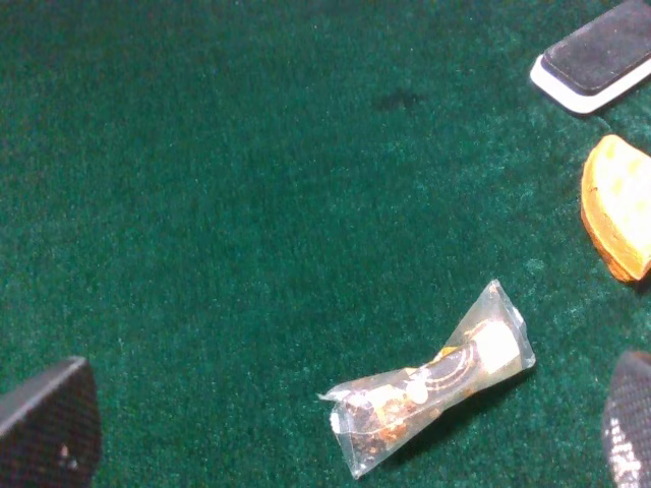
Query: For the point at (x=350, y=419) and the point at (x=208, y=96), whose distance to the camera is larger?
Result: That would be the point at (x=208, y=96).
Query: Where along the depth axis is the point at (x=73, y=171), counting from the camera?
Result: Somewhere near 45.8 cm.
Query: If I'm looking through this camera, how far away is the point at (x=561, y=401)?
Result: The depth is 37.1 cm.
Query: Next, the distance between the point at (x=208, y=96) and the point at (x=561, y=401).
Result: The distance is about 34.3 cm.
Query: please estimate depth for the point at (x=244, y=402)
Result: 36.7 cm.
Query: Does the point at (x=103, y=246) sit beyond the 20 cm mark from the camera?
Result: yes
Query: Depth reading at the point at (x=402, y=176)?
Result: About 46.1 cm.
